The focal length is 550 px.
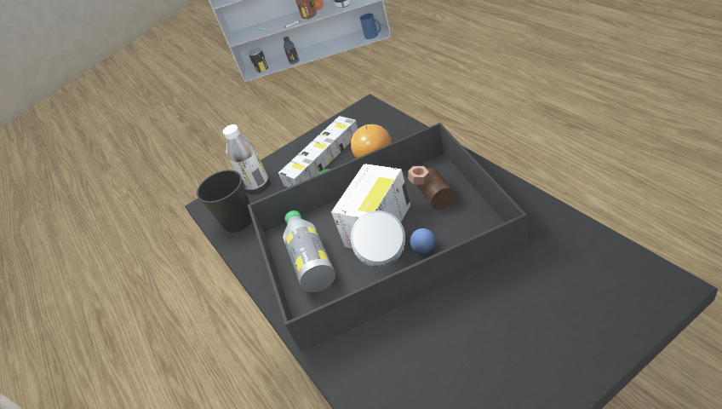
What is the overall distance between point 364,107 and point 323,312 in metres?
0.63

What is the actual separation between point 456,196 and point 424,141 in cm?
13.5

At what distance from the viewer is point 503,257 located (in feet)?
2.90

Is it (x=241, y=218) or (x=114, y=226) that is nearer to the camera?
(x=241, y=218)

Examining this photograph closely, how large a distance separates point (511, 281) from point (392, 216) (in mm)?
209

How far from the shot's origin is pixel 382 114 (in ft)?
4.14

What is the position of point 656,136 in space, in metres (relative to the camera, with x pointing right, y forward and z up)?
(1.009, 1.872, 0.231)

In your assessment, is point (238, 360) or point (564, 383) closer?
point (564, 383)

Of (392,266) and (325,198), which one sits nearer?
(392,266)

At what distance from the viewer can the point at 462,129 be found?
215.5 centimetres

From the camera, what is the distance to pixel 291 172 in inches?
44.23

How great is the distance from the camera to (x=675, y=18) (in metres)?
2.35

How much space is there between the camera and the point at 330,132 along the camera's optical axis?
119.3 centimetres

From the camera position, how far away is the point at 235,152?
1.09m

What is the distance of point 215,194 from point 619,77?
1.75 meters

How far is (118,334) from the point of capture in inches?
71.40

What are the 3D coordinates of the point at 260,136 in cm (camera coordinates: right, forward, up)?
(-45.4, 247.3, 30.5)
